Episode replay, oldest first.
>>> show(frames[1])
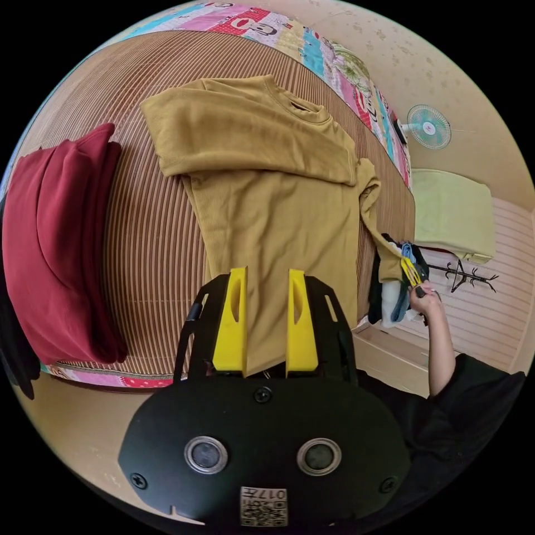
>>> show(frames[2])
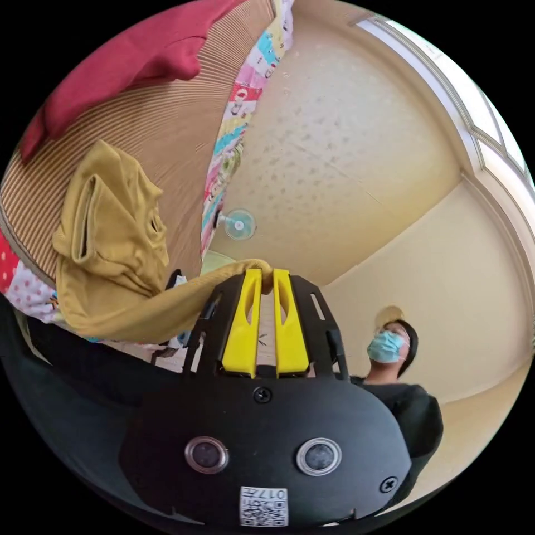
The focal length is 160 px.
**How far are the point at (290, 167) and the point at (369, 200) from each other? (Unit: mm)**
Best guess: 1373 millimeters.

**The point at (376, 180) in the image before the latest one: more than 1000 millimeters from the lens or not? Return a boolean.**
false

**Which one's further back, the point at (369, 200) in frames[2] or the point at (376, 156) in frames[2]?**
The farther one is the point at (369, 200) in frames[2].

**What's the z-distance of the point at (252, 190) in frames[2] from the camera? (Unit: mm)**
Its depth is about 2249 millimeters.

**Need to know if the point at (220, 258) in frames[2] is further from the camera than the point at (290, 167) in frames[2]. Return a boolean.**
true

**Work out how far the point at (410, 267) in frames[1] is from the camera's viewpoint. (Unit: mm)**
I'd say 608 millimeters.

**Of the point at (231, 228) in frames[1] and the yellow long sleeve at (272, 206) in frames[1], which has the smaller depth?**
The point at (231, 228) in frames[1] is the nearer one.

